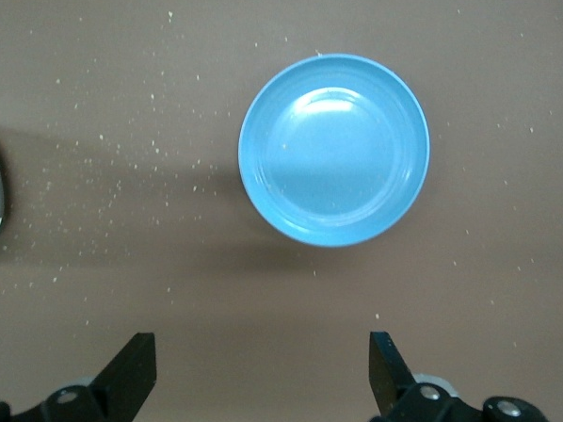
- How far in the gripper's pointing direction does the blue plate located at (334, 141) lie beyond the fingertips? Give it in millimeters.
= 240
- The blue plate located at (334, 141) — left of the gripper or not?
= no
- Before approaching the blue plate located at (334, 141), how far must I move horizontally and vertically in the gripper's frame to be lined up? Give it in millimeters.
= right 61, then up 107
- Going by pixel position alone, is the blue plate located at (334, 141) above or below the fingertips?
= above
